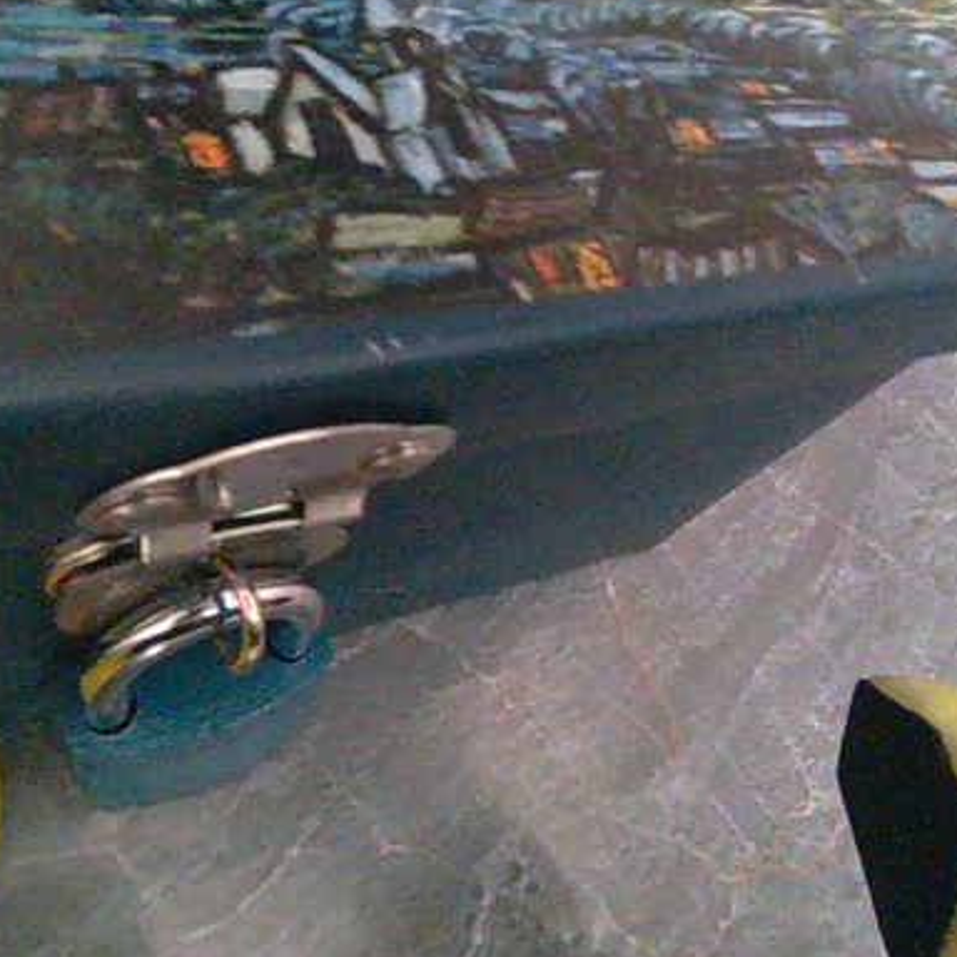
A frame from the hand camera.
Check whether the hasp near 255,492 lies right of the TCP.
No
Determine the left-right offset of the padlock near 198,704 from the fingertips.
Estimate: 0.019 m left.
